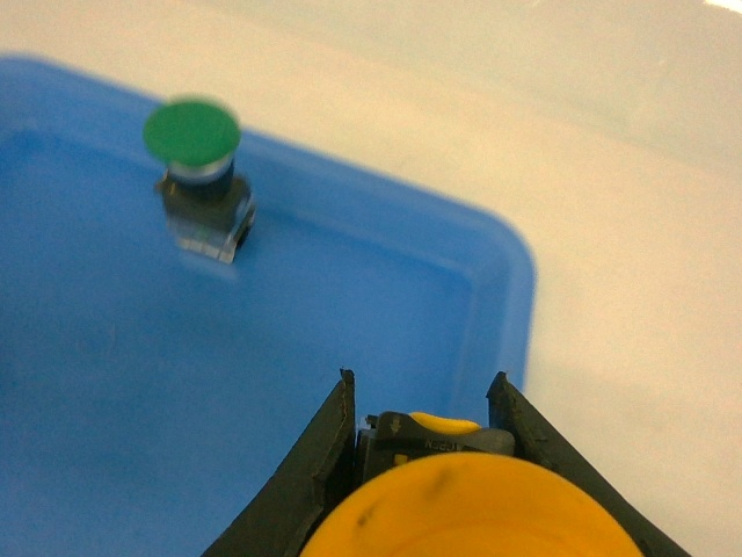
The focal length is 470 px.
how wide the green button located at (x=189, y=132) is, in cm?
Maybe 3.7 centimeters.
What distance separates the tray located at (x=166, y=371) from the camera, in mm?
215 millimeters or so.
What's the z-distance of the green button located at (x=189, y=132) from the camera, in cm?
Somewhere near 19.0 centimeters.
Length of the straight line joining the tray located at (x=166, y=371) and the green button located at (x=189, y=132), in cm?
Roughly 10.7 centimeters.
